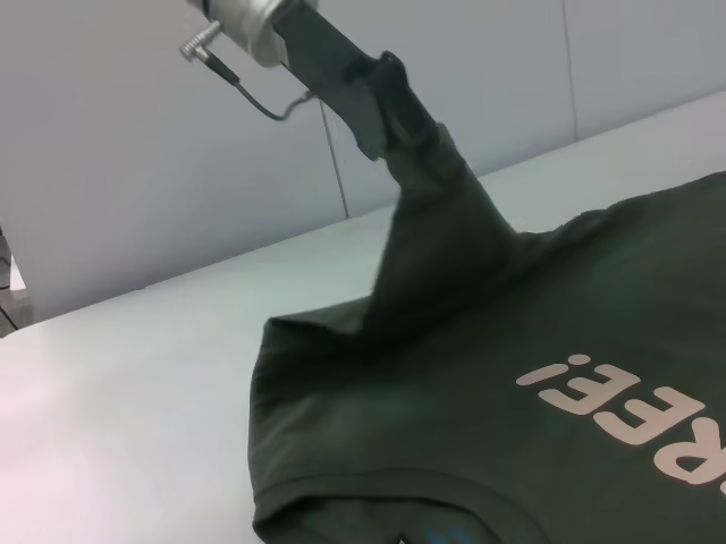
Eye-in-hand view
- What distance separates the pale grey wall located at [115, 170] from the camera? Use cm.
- The pale grey wall located at [115, 170] sits about 80.3 cm away.
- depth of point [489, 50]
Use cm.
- Looks like 94.9 cm.
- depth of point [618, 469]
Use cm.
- Point [618, 469] sits about 33.6 cm away.
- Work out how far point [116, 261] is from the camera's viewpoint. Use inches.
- About 32.6 in from the camera.
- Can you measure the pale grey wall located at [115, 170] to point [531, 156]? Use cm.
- It's about 57.9 cm.
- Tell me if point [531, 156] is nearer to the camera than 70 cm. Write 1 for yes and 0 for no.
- 0
